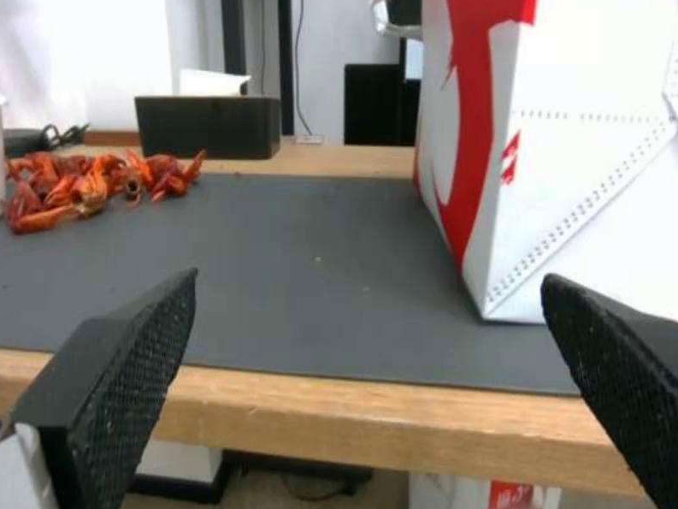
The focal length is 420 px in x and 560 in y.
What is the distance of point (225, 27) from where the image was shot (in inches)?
36.96

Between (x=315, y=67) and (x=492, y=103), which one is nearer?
(x=492, y=103)

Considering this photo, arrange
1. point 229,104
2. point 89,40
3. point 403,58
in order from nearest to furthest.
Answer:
point 229,104 → point 89,40 → point 403,58

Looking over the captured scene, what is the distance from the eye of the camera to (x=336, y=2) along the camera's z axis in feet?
8.268

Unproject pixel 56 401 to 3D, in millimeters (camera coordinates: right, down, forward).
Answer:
(-49, 19, 71)

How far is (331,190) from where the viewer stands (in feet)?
1.770

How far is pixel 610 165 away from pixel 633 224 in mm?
32

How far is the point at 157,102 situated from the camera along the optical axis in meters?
0.690

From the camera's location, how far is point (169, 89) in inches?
32.92

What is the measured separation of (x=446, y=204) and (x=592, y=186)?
0.107m

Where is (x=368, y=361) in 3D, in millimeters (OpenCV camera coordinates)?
(17, 45, 230)

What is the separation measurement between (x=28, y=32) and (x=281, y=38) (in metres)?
0.724

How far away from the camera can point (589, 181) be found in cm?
23.8

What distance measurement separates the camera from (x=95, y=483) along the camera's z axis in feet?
0.239

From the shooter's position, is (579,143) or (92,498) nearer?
(92,498)

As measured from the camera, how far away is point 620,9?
0.218 meters

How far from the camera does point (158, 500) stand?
1152 millimetres

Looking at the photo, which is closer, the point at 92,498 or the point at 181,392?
the point at 92,498

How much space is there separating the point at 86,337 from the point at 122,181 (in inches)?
18.73

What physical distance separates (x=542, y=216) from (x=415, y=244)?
146 millimetres

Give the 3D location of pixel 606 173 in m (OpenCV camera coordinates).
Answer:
(0.153, -0.035, 0.237)

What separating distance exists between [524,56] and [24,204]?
466 mm

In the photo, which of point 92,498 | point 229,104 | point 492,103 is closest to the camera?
point 92,498
